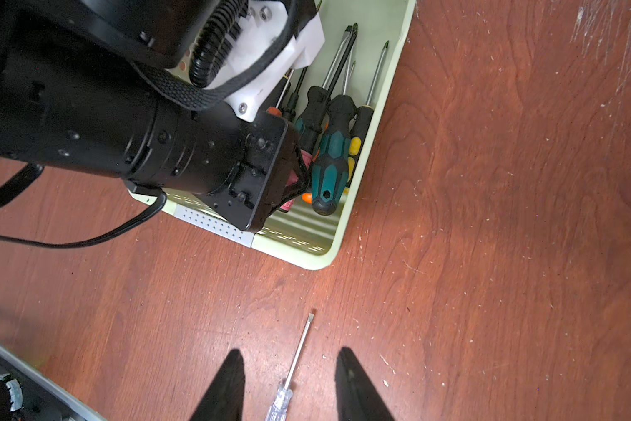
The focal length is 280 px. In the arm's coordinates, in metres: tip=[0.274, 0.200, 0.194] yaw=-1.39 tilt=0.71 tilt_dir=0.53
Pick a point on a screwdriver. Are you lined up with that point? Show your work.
Screwdriver: at (276, 416)
Spot straight below the gripper: (351, 302)
Offset right in the image ≈ -0.074 m
Offset up in the image ≈ -0.101 m
Image right, in the arm's axes = (cos(yaw), sin(yaw)) = (cos(-1.39), sin(-1.39)) = (0.180, -0.984)
Image up, in the arm's axes = (-sin(yaw), cos(yaw)) = (0.984, 0.180)
Move = offset right × image right + offset up × image up = -0.074 × (0.180, -0.984) + (-0.101) × (0.984, 0.180) = (-0.113, 0.055) m
Target = tip + move = (0.274, 0.200) + (-0.113, 0.055) = (0.161, 0.255) m
Length of the move = √((-0.113)² + 0.055²) = 0.126 m
Lined up (within 0.02 m)? 0.126 ≥ 0.02, so no
